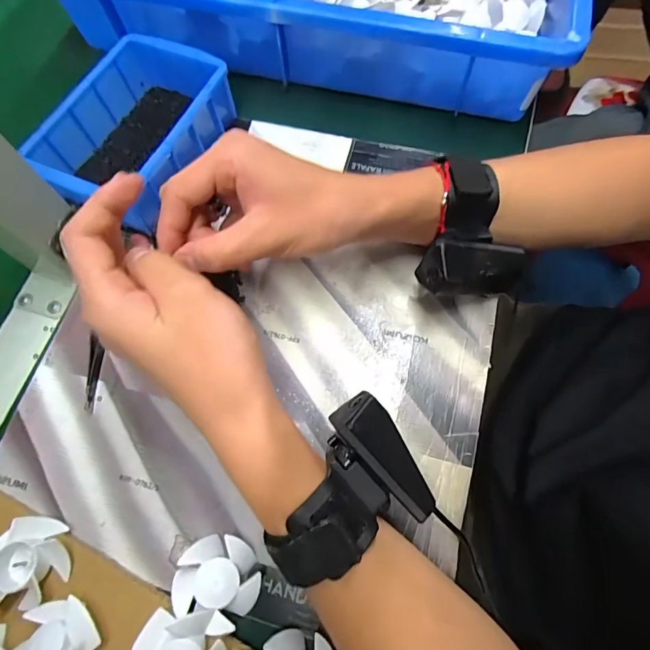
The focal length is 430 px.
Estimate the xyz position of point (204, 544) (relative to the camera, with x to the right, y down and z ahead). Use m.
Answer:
(-0.069, 0.126, 0.245)

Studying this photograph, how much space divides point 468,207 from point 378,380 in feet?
0.41

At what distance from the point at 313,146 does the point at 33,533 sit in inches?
13.15

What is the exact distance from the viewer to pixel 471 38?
29.3cm

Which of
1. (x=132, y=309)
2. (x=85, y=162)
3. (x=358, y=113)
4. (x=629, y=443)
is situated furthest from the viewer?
(x=358, y=113)

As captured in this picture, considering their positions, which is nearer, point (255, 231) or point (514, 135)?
point (255, 231)

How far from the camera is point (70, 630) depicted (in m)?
0.22

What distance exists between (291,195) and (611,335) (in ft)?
1.05

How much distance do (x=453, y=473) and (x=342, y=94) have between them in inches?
12.67

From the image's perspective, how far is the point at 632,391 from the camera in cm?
32.6

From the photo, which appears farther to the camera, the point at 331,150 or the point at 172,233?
the point at 331,150

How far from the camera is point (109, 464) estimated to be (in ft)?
0.90

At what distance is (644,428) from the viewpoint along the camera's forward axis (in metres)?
0.30

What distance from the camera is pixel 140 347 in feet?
0.63

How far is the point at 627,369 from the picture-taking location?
1.125 feet

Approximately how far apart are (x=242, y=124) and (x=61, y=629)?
0.37m

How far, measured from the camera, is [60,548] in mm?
242

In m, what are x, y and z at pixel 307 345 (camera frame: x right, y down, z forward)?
(-0.012, 0.014, 0.299)

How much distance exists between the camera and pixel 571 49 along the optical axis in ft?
0.94

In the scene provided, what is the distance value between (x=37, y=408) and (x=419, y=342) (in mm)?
262

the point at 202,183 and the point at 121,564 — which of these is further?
the point at 121,564

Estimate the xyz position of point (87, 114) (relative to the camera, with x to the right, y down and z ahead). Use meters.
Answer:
(-0.183, -0.162, 0.331)

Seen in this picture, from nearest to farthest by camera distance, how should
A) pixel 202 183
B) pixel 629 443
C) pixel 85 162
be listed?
pixel 202 183
pixel 629 443
pixel 85 162
